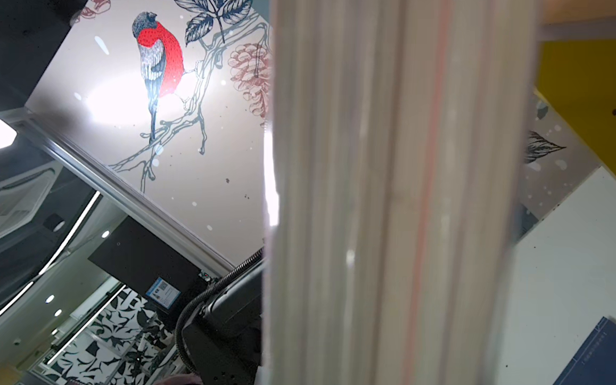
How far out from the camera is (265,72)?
28.84 inches

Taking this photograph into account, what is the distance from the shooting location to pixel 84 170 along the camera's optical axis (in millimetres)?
842

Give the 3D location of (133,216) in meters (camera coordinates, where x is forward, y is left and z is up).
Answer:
(0.862, 0.368, -0.043)

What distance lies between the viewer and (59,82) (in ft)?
2.64

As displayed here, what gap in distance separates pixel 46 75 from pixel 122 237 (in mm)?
376

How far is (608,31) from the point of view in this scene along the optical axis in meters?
0.14

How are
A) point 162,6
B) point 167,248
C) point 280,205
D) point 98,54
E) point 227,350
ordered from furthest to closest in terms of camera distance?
point 167,248 → point 98,54 → point 162,6 → point 227,350 → point 280,205

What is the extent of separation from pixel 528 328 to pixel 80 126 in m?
0.94

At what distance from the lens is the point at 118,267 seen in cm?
98.1

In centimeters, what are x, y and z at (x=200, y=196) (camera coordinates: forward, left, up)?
(85.3, 22.8, -0.4)

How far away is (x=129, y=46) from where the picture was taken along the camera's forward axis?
75.8 centimetres

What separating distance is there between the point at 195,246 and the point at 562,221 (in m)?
0.77

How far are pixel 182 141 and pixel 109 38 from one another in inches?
9.03

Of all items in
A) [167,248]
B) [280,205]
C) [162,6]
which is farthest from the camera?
[167,248]

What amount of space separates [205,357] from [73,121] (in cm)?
59.6

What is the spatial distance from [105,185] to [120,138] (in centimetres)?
9.8

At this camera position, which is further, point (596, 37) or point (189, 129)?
point (189, 129)

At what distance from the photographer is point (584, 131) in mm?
297

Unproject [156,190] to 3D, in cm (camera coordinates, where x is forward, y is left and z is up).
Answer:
(86.4, 32.4, 0.9)

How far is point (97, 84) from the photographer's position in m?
0.80

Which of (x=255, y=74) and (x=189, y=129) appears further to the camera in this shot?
(x=189, y=129)

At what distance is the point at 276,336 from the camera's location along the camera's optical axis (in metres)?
0.07

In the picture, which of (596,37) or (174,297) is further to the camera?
(174,297)
